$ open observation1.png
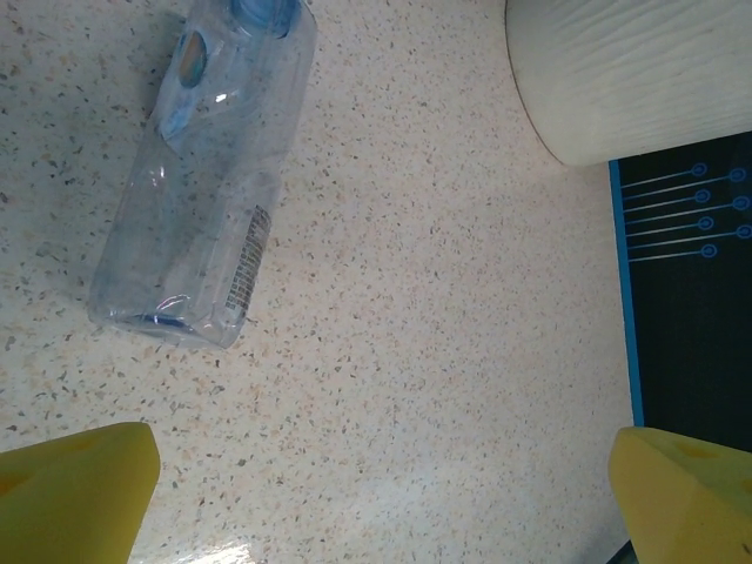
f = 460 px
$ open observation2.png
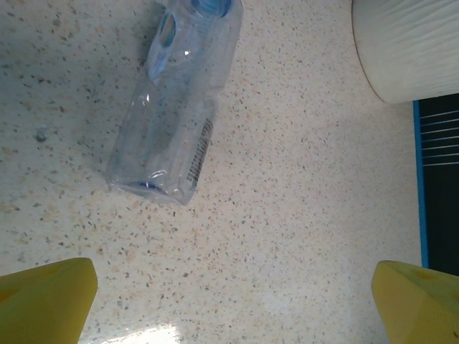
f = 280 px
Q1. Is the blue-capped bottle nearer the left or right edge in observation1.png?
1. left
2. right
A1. 1

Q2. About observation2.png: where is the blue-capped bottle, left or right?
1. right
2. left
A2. 2

